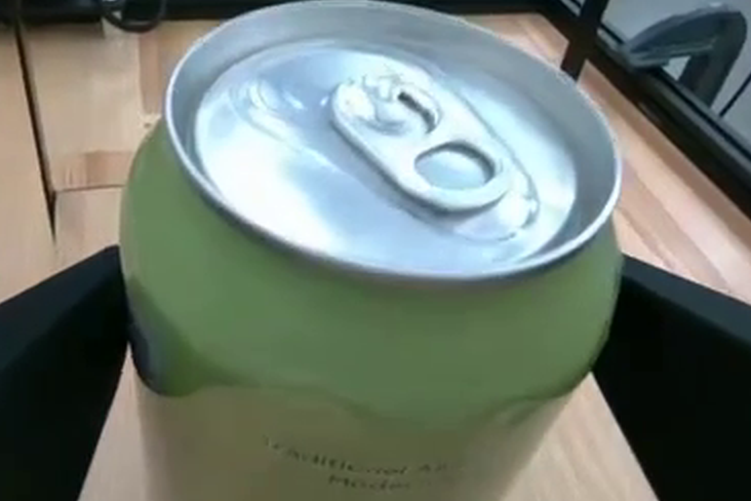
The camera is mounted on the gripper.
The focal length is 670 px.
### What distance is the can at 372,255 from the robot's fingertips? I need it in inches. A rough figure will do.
2 in

